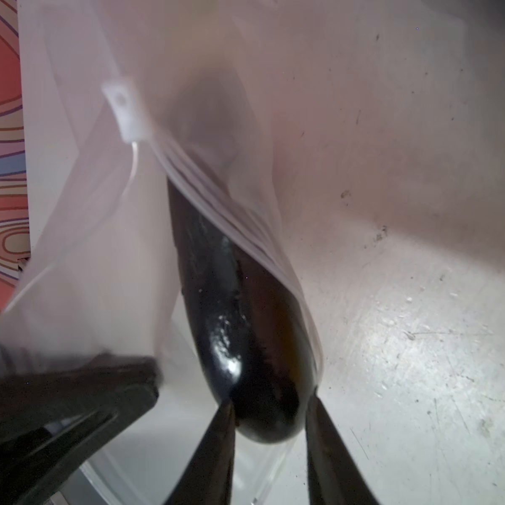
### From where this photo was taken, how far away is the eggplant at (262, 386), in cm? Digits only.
9

